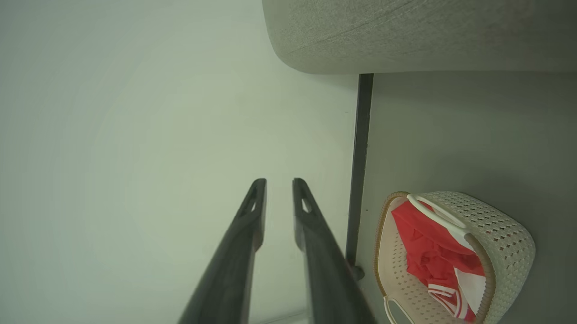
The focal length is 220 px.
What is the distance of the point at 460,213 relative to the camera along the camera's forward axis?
0.37 meters

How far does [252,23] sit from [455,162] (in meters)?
0.56

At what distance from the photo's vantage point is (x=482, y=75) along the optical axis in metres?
0.39

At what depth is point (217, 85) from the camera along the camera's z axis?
562mm

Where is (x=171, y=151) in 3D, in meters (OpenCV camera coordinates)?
(-0.317, -0.072, 0.594)

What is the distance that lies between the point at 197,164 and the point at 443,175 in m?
0.63

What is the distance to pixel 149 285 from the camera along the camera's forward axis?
74.3 cm

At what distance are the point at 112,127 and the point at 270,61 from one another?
1.386 feet

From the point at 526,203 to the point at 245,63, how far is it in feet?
2.11

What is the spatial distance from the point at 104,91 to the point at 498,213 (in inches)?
33.08

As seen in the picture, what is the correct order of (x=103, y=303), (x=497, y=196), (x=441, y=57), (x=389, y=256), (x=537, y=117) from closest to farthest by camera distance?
(x=441, y=57), (x=537, y=117), (x=497, y=196), (x=389, y=256), (x=103, y=303)

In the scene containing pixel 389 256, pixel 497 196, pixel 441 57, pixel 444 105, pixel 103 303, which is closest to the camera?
pixel 441 57

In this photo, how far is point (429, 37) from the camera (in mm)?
154

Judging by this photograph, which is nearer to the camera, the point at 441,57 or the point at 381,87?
the point at 441,57

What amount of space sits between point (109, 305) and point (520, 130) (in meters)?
1.18

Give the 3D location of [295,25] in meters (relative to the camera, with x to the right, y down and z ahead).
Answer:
(0.009, -0.204, 0.292)

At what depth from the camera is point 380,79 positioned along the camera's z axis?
2.095ft

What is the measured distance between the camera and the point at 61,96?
0.47m

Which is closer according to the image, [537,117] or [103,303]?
[537,117]

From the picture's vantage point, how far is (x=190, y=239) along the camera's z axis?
0.72 m

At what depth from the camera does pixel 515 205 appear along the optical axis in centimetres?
37.4

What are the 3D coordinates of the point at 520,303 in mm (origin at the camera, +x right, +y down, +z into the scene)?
(426, 231, 380)

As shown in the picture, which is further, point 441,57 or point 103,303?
point 103,303
